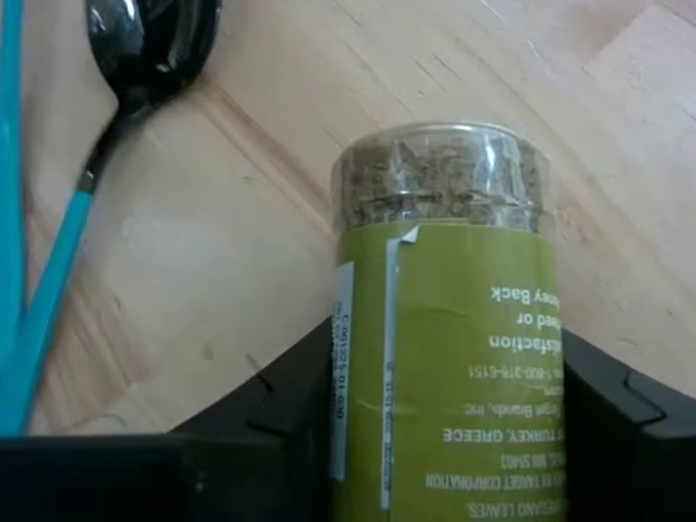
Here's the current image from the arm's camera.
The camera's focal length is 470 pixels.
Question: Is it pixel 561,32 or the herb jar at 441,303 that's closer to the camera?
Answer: Going with the herb jar at 441,303.

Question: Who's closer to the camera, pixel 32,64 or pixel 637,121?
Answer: Pixel 637,121, by the look of it.

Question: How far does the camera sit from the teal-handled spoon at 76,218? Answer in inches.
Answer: Maybe 5 in.

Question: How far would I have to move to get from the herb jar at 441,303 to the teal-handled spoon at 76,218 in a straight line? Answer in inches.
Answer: My estimate is 4 in.

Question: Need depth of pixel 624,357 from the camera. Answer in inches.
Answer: Somewhere near 4 in.

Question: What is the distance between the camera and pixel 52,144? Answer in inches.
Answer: 6 in, roughly.

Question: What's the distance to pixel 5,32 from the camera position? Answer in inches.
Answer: The camera is 6 in from pixel 5,32.

